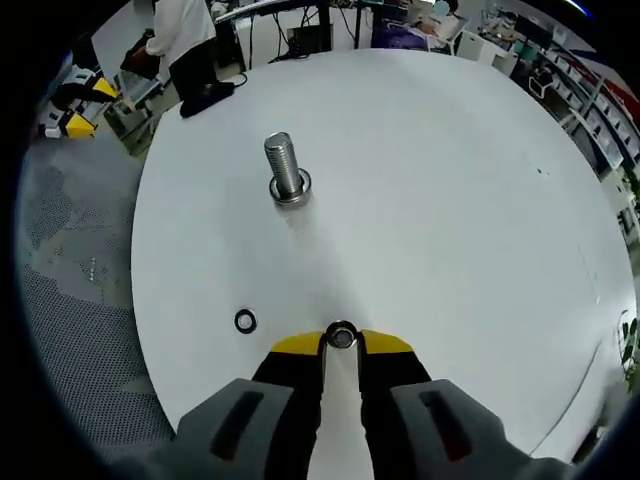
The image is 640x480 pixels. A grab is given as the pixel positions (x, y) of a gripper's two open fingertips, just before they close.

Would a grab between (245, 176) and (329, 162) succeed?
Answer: Yes

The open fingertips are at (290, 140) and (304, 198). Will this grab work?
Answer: Yes

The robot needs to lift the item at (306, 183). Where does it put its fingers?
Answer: [[260, 178], [311, 162]]

